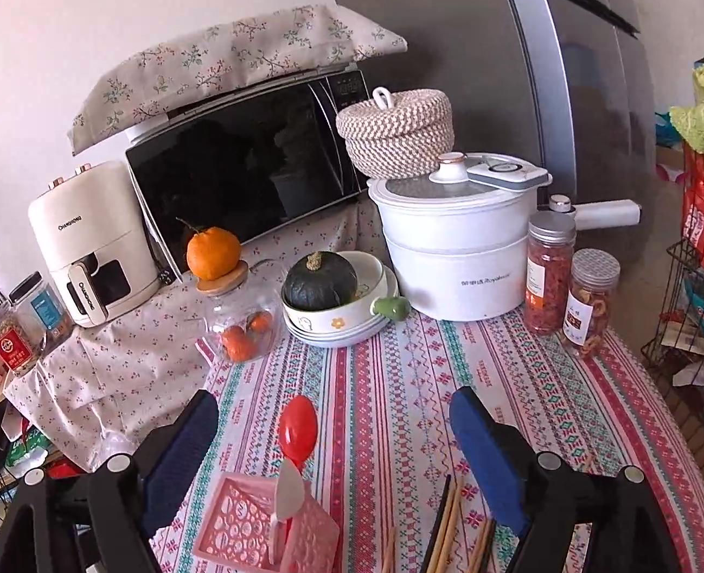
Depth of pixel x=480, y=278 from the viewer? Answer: 0.381 meters.
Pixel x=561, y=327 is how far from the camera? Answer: 0.367 meters.
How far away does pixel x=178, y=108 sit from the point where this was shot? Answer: 0.423 meters.
